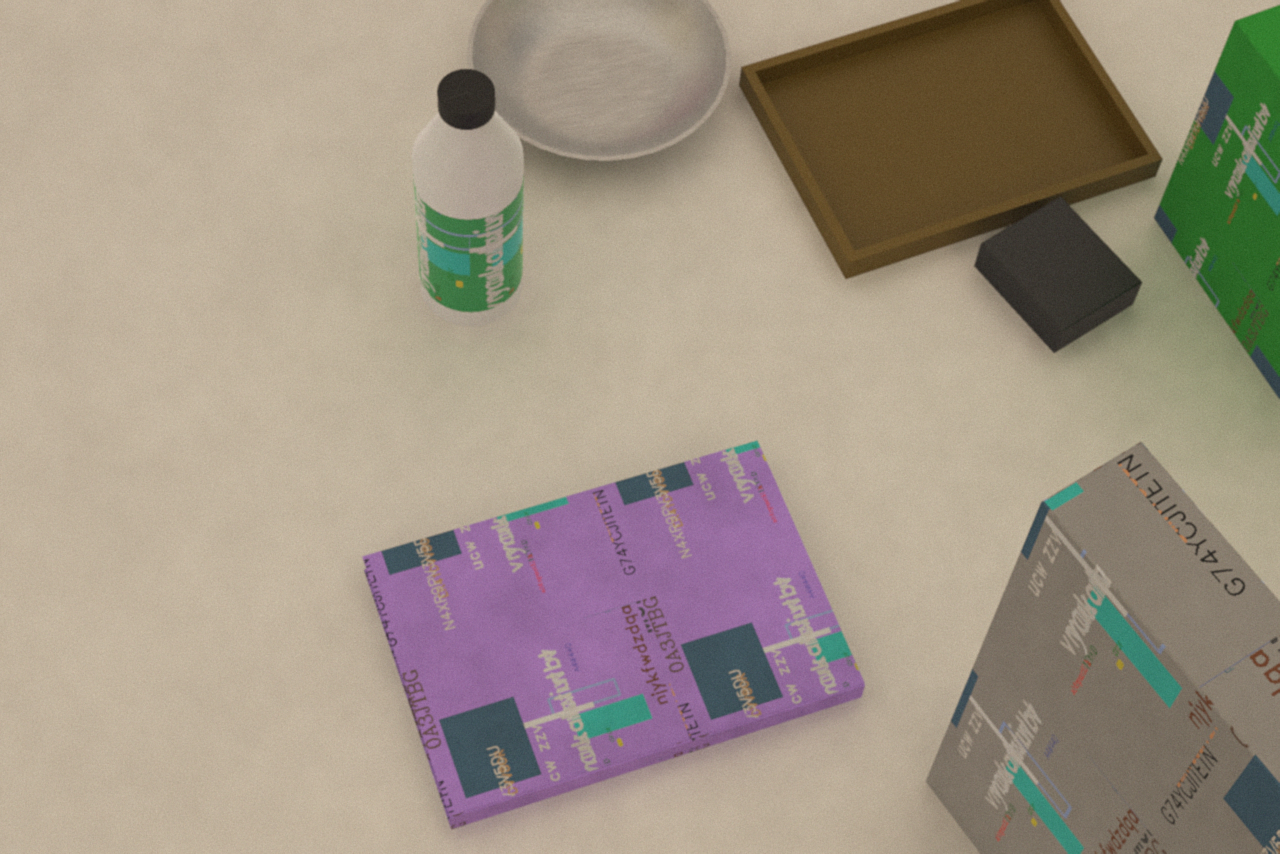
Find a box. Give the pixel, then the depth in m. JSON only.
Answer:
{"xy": [1057, 274], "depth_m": 1.345}

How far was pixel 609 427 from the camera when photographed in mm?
1308

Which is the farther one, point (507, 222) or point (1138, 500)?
point (507, 222)

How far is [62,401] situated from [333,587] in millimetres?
194

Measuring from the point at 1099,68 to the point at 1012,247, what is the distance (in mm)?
157

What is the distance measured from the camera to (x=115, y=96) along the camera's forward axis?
1409 mm

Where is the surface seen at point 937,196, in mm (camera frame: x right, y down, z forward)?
(179, -139, 1397)

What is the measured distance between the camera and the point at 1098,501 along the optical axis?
94.5 centimetres

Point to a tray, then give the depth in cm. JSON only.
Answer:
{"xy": [945, 127], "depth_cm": 142.3}

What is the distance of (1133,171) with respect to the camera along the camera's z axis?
139.8 centimetres

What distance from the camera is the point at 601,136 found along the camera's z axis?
1.406 meters

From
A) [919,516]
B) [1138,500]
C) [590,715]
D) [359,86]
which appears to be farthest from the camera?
[359,86]

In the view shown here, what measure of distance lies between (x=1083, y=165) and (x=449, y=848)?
57.4 centimetres

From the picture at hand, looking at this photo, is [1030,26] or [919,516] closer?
[919,516]

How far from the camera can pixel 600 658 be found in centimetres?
121.8

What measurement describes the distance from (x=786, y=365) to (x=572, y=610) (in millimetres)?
207

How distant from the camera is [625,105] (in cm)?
141.9

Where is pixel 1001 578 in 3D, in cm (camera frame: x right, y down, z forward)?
(19.8, 8.3, 127.2)

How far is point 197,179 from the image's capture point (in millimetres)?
1381
